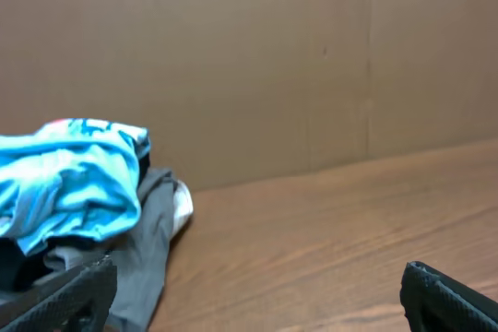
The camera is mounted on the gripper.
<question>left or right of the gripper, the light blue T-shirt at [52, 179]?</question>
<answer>left</answer>
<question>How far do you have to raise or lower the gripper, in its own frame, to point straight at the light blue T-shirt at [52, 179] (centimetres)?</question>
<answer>down: 6.3 centimeters</answer>
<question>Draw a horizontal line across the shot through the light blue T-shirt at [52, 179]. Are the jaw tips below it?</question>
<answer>yes</answer>
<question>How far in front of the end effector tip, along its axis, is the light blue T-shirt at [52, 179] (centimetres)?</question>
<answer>17.7 centimeters</answer>
